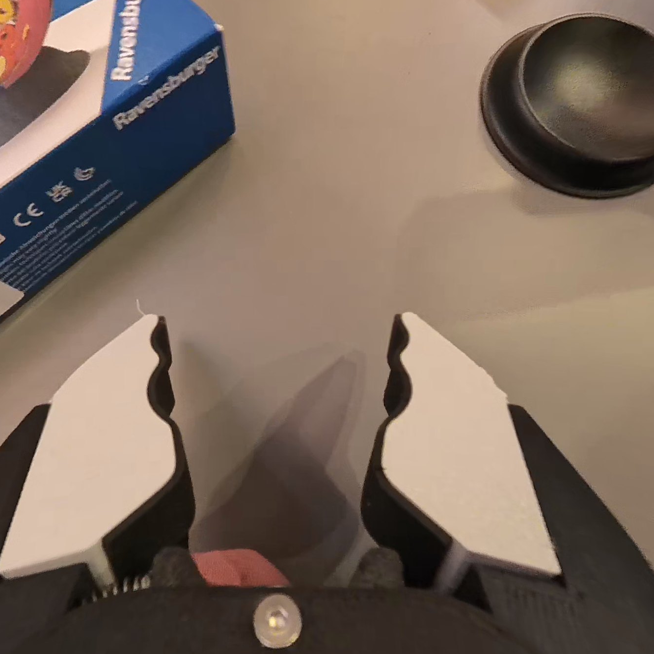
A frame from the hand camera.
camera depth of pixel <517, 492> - 7.1 cm
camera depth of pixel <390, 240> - 17.3 cm
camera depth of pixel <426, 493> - 7.0 cm
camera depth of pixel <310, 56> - 19.0 cm
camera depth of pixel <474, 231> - 17.9 cm
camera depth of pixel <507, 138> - 18.7 cm
